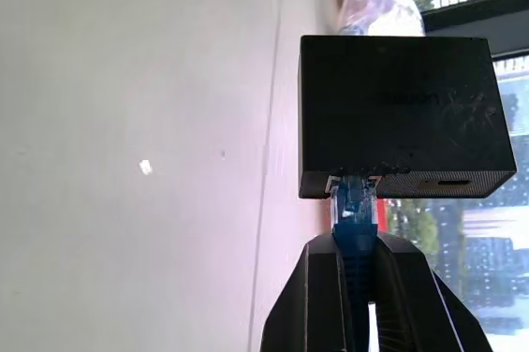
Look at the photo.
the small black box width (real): 0.05 metres
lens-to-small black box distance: 0.10 metres
